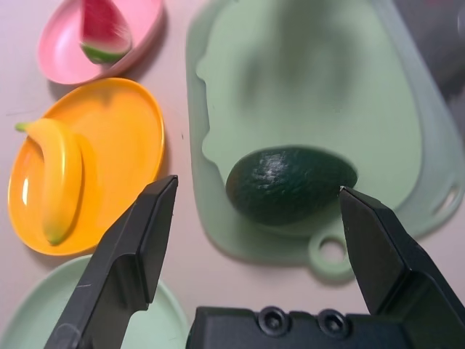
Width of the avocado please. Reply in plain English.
Somewhere near 4.9 cm.
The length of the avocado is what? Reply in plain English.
8.9 cm end to end.
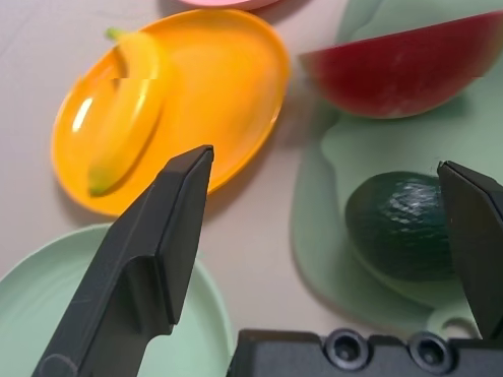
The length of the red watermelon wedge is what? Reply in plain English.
10.6 cm end to end.
